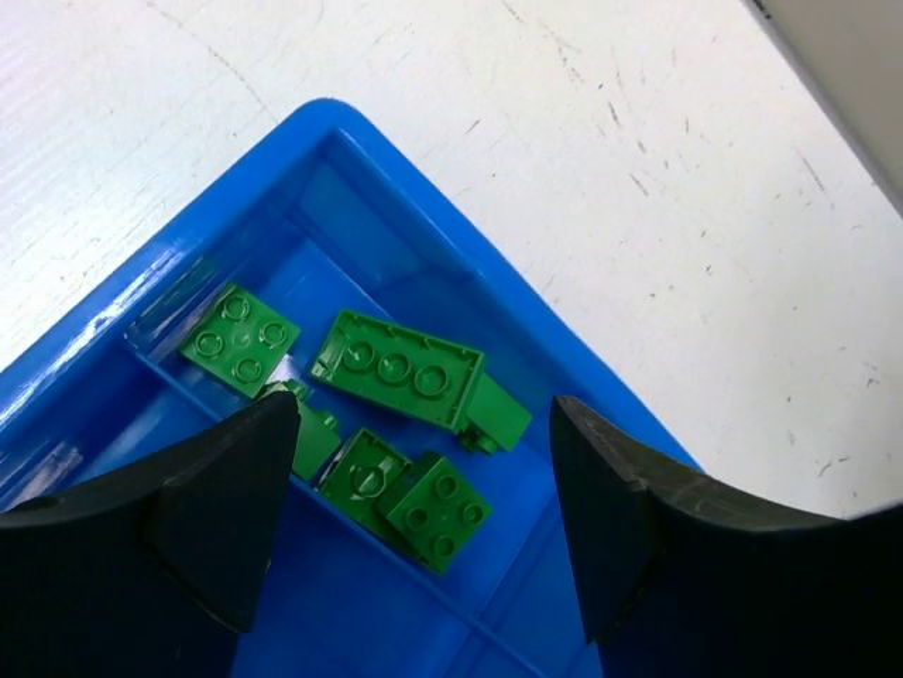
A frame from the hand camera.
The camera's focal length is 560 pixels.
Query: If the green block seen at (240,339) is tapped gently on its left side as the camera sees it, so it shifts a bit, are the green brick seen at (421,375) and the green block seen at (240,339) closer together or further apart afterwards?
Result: closer together
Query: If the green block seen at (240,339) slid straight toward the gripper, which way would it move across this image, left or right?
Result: right
